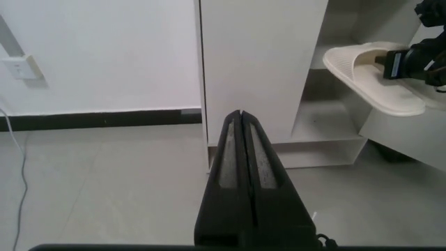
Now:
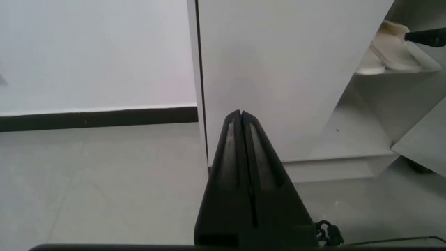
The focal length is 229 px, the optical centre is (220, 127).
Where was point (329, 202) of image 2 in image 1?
[311, 184]
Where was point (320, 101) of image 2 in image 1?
[290, 86]
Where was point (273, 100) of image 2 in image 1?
[256, 85]
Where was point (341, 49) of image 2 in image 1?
[298, 44]
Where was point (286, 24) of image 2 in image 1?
[259, 27]
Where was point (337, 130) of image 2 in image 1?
[313, 121]
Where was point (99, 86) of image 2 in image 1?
[120, 90]
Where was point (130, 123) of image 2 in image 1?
[142, 123]
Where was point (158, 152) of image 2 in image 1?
[166, 145]
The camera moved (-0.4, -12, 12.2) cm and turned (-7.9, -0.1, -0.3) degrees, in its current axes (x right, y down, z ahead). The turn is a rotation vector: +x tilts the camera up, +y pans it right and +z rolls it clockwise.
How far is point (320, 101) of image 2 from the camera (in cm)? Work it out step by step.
Same point in image 1: (290, 86)
Lens distortion: small
With the camera's turn undone = (290, 86) rotated by (7.9, 0.1, 0.3) degrees = (293, 53)
Shift in y = 53 − 101 = -48 px
Pixels from centre = 53 − 127 = -74 px
Depth = (focal length × move down − pixels from centre × move ahead) ÷ shift = (229 × (-12) − (-74) × 12.2) ÷ (-48) = (-2748 − (-902.8)) ÷ (-48) = -1845.2 ÷ (-48) = 38.4 cm
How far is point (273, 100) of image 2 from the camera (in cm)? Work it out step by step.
Same point in image 1: (256, 85)
Lens distortion: small
With the camera's turn undone = (256, 85) rotated by (7.9, 0.1, 0.3) degrees = (258, 51)
Shift in y = 51 − 100 = -49 px
Pixels from centre = 51 − 127 = -76 px
Depth = (focal length × move down − pixels from centre × move ahead) ÷ shift = (229 × (-12) − (-76) × 12.2) ÷ (-49) = (-2748 − (-927.2)) ÷ (-49) = -1820.8 ÷ (-49) = 37.2 cm
